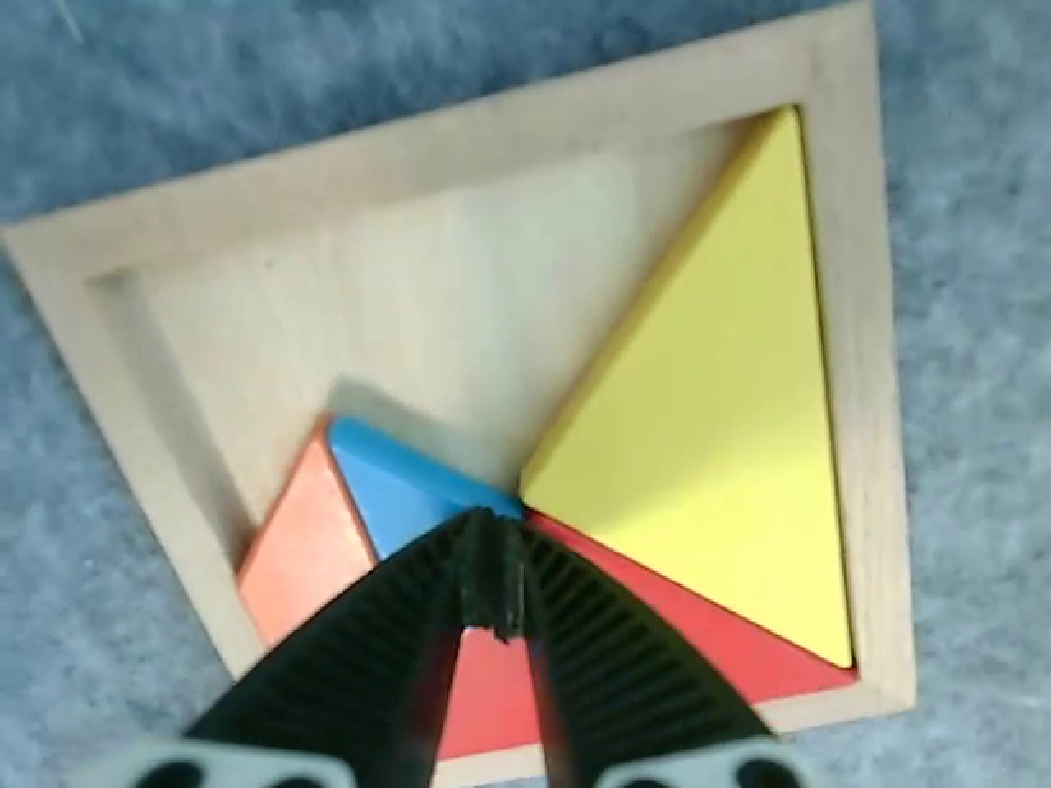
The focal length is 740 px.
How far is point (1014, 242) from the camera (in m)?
0.112
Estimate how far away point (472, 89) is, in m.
0.103
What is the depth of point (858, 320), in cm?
10.7
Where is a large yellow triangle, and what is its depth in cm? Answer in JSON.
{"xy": [723, 429], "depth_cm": 11.3}
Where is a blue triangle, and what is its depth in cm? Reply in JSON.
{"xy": [403, 494], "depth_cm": 11.7}
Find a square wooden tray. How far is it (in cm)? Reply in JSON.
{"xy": [493, 155], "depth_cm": 9.9}
